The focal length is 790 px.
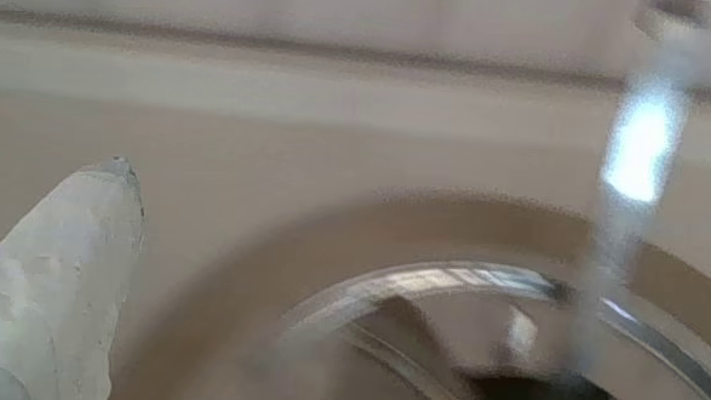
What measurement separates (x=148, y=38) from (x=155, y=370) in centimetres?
15.7

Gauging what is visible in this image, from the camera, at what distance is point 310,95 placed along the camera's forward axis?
0.36 m

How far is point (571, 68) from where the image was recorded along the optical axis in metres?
0.37

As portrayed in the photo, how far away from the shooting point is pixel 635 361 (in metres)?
0.31

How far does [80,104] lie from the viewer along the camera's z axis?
1.205ft

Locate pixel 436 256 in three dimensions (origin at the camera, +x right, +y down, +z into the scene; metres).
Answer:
(0.034, 0.024, 0.330)

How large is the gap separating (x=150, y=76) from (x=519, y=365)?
207 mm

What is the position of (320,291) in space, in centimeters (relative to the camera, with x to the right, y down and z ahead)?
(-1.4, 3.7, 31.5)

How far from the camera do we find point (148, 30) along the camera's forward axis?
14.57 inches

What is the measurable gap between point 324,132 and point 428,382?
0.13 metres

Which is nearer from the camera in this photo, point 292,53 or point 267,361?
point 267,361

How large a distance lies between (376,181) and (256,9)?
95 millimetres

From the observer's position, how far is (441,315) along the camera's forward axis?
1.042ft

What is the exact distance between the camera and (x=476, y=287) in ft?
1.07

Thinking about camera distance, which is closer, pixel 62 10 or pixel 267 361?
pixel 267 361

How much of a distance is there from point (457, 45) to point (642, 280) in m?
0.14

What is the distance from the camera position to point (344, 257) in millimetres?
325

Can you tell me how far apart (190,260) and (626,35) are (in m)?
0.22

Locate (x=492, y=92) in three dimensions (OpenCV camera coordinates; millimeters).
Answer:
(63, -49, 362)

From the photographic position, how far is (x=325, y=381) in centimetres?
29.6
